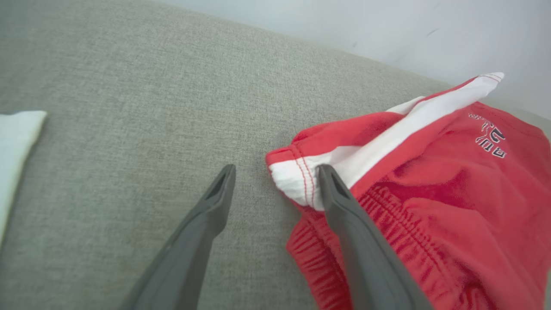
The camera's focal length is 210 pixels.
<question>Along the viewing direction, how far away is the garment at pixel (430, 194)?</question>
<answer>roughly 12.0cm</answer>
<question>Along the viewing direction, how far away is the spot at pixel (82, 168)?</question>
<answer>roughly 9.3cm</answer>
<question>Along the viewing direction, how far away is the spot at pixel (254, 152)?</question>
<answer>roughly 11.9cm</answer>
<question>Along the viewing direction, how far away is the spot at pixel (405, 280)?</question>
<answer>roughly 5.1cm</answer>
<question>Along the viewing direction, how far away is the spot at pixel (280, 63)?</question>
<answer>roughly 16.6cm</answer>
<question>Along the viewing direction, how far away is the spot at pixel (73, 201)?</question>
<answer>roughly 8.6cm</answer>
